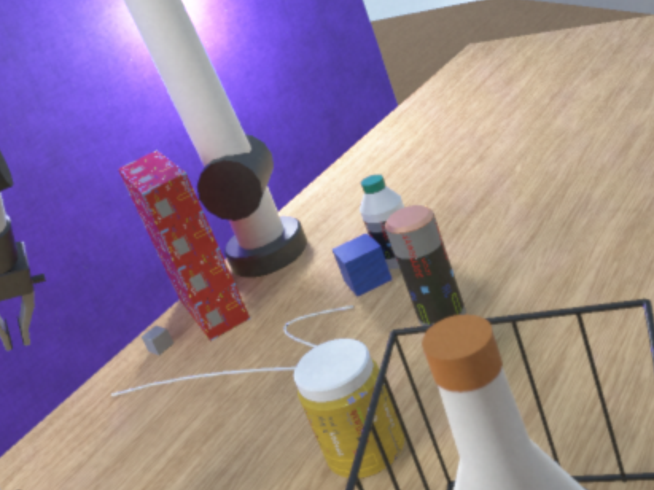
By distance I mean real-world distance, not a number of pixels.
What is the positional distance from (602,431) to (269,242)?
57.0cm

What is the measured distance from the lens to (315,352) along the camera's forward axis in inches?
28.81

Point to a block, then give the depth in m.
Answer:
(362, 264), 0.982 m

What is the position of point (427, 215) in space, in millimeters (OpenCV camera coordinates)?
(104, -31, 821)

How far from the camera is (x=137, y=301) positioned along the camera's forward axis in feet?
4.618

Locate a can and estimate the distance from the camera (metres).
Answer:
(424,264), 0.831 metres

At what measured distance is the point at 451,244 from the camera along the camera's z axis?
1.031m

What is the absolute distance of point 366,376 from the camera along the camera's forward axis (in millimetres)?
694

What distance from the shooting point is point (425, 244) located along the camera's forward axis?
0.821 metres

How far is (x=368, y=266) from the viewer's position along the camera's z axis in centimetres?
98.5

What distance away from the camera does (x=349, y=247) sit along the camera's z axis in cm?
100.6

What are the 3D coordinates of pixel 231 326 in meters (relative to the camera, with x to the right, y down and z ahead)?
(-0.123, 0.104, 1.029)

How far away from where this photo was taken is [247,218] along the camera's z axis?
111.4 cm

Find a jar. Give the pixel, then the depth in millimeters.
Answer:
[344, 406], 685 millimeters
